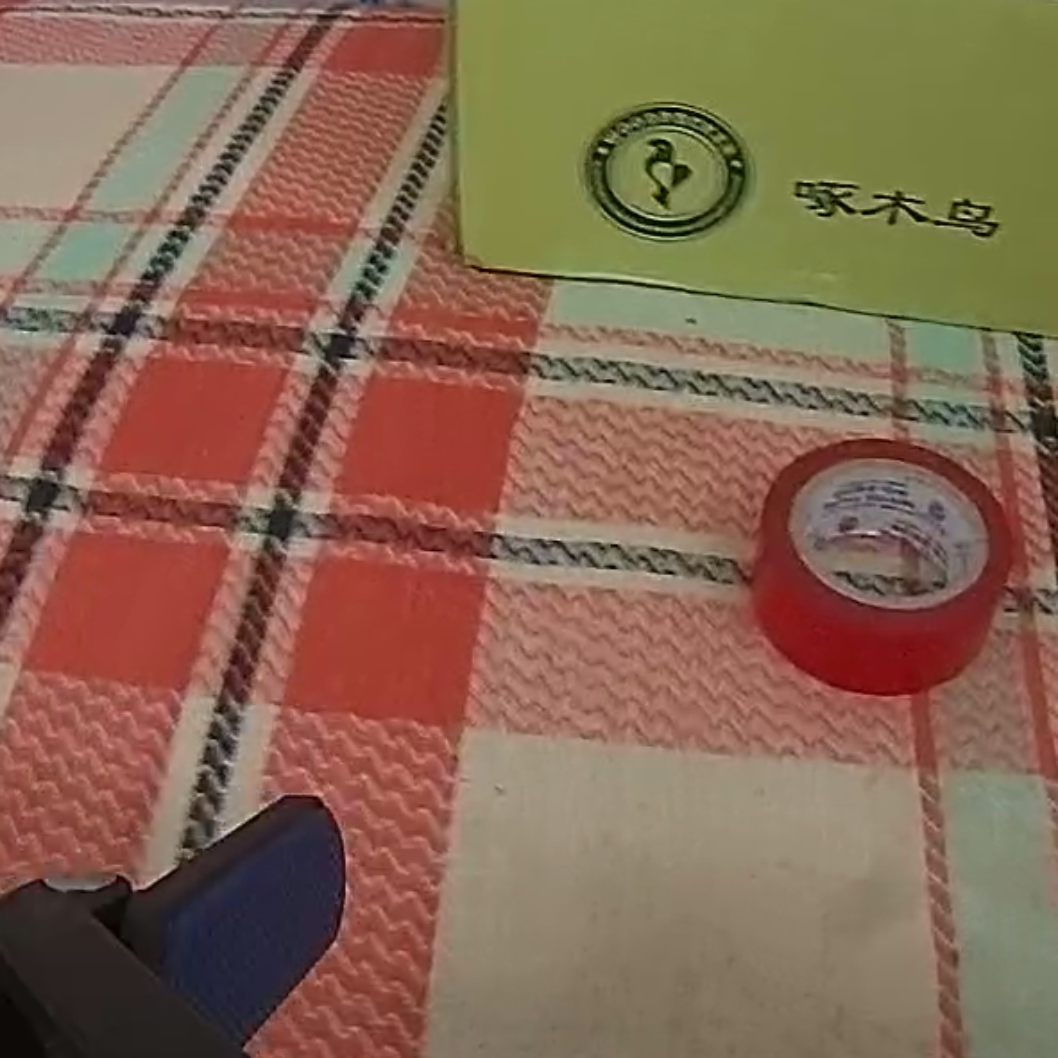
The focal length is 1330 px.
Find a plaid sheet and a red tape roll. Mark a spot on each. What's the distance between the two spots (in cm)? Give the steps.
Plaid sheet: at (0, 443), depth: about 25.0 cm
Red tape roll: at (887, 555), depth: about 23.6 cm
Difference in the image plane: about 18.1 cm
Depth difference = 25.0 - 23.6 = 1.4 cm
Straight-line distance = sqrt(difference in the image plane^2 + depth difference^2) = sqrt(18.1^2 + 1.4^2) = 18.2 cm
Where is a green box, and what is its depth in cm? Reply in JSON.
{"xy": [716, 119], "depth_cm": 27.2}
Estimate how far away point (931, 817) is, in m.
0.220
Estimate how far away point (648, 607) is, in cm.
24.4
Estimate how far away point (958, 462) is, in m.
0.280
